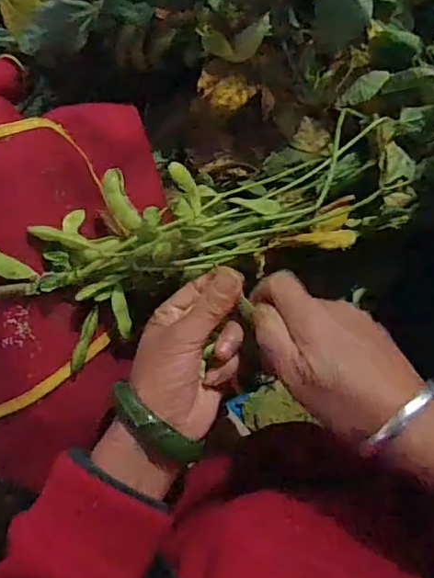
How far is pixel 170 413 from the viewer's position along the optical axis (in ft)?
1.078

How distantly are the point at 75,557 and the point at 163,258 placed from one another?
0.594 feet

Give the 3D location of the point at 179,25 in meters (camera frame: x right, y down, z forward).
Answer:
(-0.036, -0.228, 0.438)

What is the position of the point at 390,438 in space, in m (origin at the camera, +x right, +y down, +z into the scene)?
(0.085, 0.074, 0.299)

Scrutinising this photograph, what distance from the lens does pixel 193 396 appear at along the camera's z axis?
1.125 feet

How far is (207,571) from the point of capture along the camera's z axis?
0.999 feet

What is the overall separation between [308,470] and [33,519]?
0.578 feet

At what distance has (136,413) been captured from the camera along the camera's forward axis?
32.1 centimetres

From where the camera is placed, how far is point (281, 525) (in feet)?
1.114

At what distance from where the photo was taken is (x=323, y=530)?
334 mm

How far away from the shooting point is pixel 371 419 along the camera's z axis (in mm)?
302

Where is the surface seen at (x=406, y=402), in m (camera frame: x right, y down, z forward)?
(0.094, 0.056, 0.301)

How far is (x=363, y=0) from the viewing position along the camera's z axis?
410mm

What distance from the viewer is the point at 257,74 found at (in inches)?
17.71
